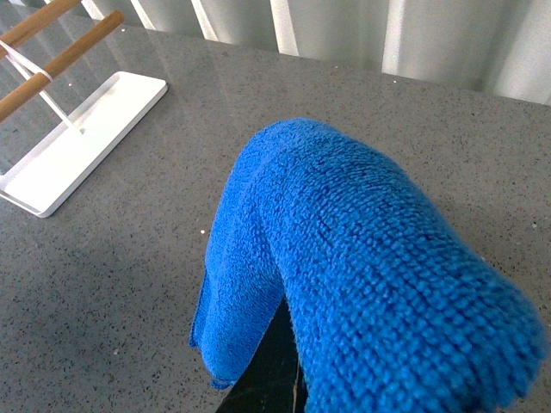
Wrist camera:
The camera depth at the spot at pixel (519, 186) is 31cm.
In this image, the depth of the spot at pixel (259, 36) is roughly 53cm.
The actual distance between the spot at pixel (171, 339) and the spot at pixel (152, 322) is close to 3cm.
Between the spot at pixel (170, 122) and the spot at pixel (531, 65), the greater distance from the camera belongs to the spot at pixel (170, 122).
Of the spot at pixel (267, 381) and the spot at pixel (152, 322), the camera is closer to the spot at pixel (267, 381).
The distance from the camera to the spot at pixel (171, 339) is 29cm.
The distance separating the spot at pixel (519, 186) and the spot at pixel (259, 36) is roughly 42cm.
